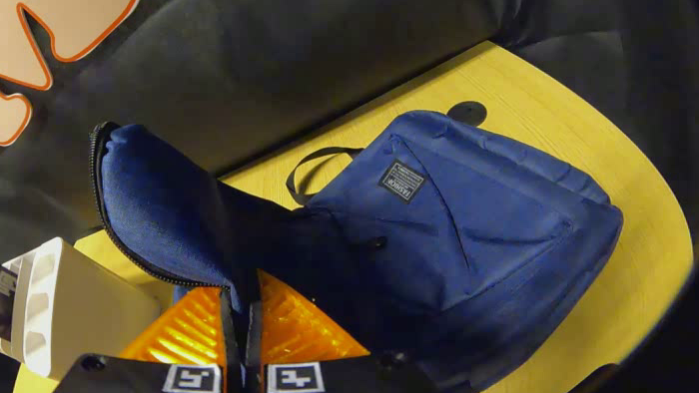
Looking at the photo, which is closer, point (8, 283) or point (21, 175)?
point (8, 283)

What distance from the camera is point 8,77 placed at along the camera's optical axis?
0.192 metres

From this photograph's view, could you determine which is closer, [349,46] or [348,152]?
[349,46]

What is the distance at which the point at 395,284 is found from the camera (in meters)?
0.247

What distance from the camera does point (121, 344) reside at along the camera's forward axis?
10.62 inches

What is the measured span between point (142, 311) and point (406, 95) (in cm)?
49.5

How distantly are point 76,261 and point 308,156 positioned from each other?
33.9 centimetres

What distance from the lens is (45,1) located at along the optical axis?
0.154 meters

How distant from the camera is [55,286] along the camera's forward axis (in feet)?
0.712

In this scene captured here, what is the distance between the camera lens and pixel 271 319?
10.7 cm

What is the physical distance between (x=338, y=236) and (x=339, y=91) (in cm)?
24.5

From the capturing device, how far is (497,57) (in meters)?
0.396

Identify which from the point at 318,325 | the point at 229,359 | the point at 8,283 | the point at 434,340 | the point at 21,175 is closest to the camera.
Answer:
the point at 229,359

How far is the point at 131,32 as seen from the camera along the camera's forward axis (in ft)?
0.775

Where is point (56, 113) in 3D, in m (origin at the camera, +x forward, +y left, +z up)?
(0.268, 0.370, 0.109)

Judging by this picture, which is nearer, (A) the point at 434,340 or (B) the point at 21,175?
(A) the point at 434,340

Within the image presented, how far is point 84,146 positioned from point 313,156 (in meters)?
0.336

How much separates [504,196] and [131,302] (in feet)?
1.399

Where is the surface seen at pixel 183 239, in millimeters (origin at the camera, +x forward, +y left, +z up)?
(112, 63, -22)

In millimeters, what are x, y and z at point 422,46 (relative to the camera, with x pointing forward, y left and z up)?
(388, -115, 220)

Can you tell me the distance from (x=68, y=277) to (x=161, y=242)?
270 millimetres

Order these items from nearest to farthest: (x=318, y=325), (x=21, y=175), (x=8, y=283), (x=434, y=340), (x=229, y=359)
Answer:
1. (x=229, y=359)
2. (x=318, y=325)
3. (x=434, y=340)
4. (x=8, y=283)
5. (x=21, y=175)

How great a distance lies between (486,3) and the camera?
0.350 meters
